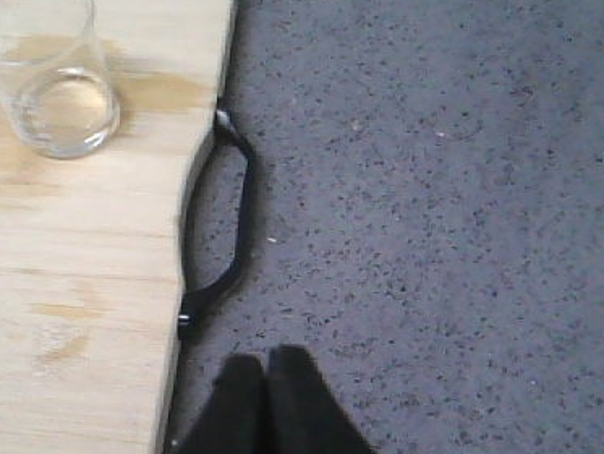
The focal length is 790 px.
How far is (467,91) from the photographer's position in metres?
0.37

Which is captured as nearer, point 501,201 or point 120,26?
point 501,201

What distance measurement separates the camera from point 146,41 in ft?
1.19

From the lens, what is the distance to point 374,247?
32.5 cm

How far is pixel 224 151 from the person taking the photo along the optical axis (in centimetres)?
35.1

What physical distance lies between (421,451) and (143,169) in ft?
0.50

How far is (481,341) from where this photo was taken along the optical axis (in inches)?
11.96

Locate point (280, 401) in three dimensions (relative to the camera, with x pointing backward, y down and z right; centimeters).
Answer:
(-9.8, 2.1, -0.3)

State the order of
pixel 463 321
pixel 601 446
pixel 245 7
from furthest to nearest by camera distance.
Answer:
pixel 245 7 > pixel 463 321 > pixel 601 446

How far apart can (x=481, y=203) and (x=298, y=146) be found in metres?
0.08

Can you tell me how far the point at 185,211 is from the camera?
32.7cm

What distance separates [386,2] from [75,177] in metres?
0.18

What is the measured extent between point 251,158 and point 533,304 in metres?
0.13

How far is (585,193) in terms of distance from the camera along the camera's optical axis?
339 millimetres

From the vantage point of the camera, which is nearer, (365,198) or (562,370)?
(562,370)

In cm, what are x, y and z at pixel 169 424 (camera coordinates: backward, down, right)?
(-28.6, 7.0, -4.8)

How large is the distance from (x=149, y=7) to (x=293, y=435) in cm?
32.1

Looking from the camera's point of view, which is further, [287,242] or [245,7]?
[245,7]

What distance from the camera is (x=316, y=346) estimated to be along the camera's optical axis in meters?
0.30

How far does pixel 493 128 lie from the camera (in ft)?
1.17

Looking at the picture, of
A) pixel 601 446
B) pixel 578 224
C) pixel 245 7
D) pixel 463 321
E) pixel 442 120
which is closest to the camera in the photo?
pixel 601 446

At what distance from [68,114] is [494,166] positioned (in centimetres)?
18.2

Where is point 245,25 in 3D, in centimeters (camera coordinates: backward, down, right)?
(-39.3, -10.1, -2.8)
